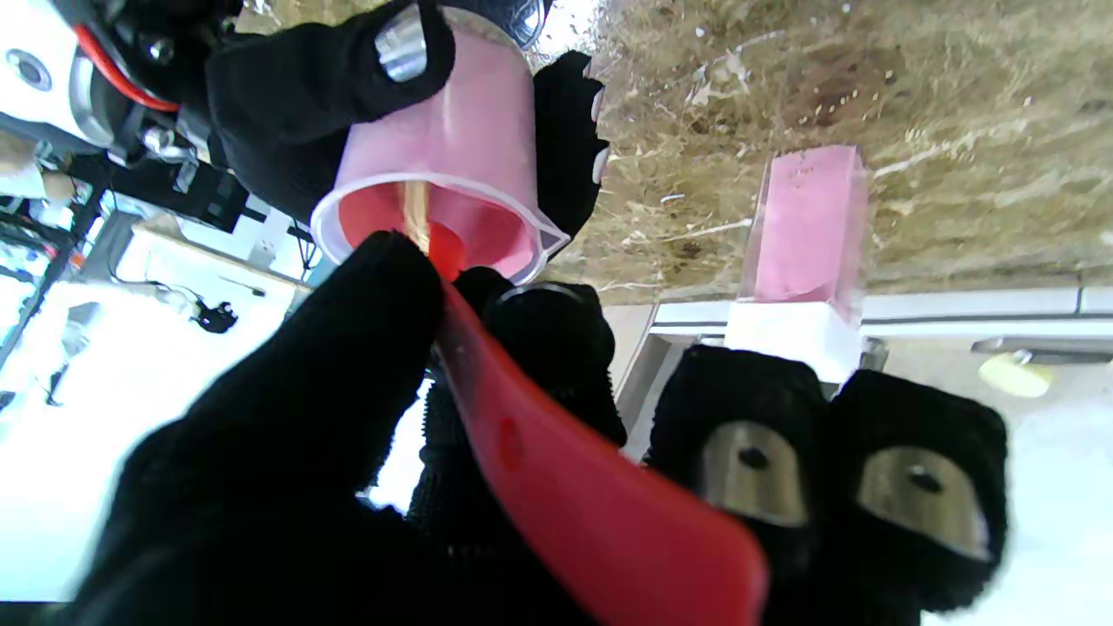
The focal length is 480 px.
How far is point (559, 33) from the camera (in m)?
0.26
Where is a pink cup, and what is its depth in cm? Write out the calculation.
Position in the image: (454, 142)
Endpoints: (383, 118), (550, 252)
Span in pixels = √((550 − 383)² + (252 − 118)²) = 214 px
Actual span ≈ 6.0 cm
Depth = focal length × actual span ÷ span in pixels = 480 × 6.0 ÷ 214 = 13.5 cm
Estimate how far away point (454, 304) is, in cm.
9.2
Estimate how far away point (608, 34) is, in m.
0.25
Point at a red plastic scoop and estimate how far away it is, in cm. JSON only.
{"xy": [650, 557], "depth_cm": 5.4}
